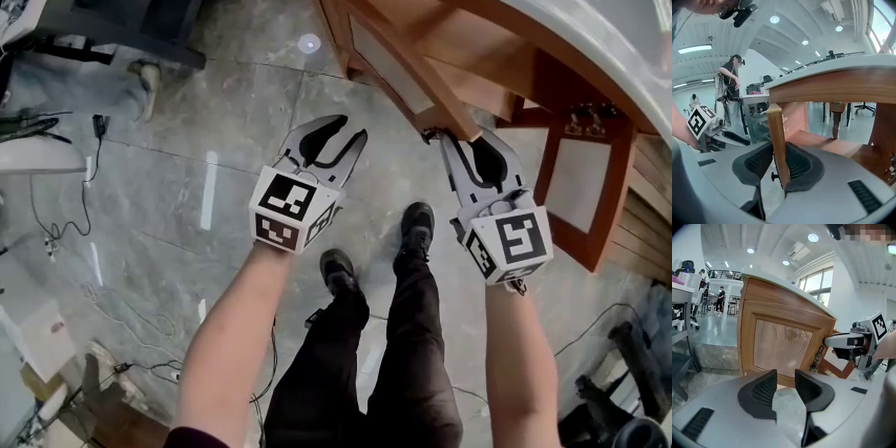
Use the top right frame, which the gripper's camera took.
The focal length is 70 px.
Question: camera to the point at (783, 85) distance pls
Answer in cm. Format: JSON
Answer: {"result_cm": 26.0}

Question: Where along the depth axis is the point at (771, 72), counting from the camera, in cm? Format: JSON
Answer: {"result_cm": 390.8}

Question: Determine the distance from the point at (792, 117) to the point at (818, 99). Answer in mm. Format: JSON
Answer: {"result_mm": 303}

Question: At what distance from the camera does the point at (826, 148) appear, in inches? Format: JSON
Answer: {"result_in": 12.2}

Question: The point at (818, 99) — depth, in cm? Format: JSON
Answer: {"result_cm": 17.8}

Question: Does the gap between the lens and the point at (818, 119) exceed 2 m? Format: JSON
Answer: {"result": false}

